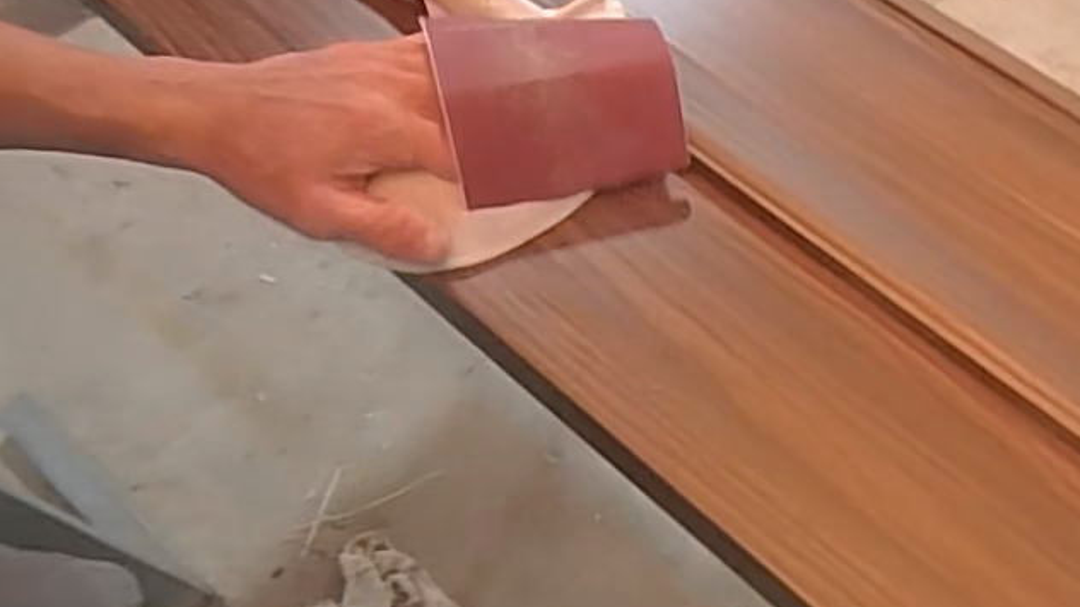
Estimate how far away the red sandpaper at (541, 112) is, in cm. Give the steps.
Opposite edges: (442, 112), (683, 112)
Actual size: about 10.5 cm
Apparent size = 683 - 442 = 241 px
Focal length: about 1000 px
Distance from the camera = focal length * actual size / apparent size = 1000 * 10.5 / 241 = 43.6 cm
